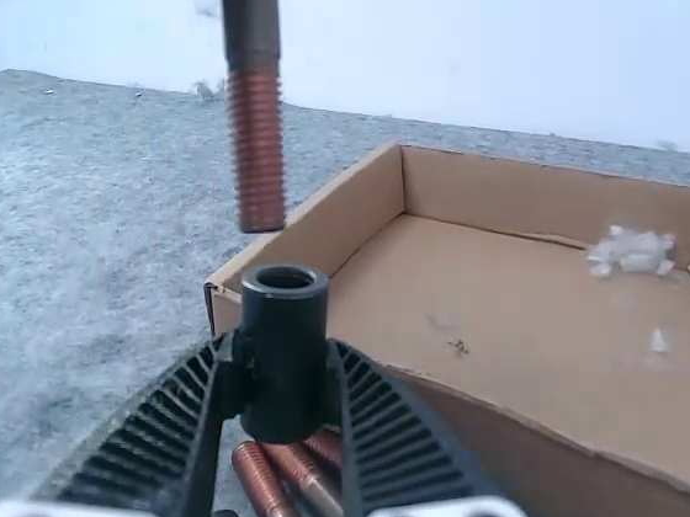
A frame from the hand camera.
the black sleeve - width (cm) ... 1.9
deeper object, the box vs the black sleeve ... box
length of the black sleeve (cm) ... 3.8
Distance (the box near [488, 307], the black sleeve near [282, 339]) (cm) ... 14.0
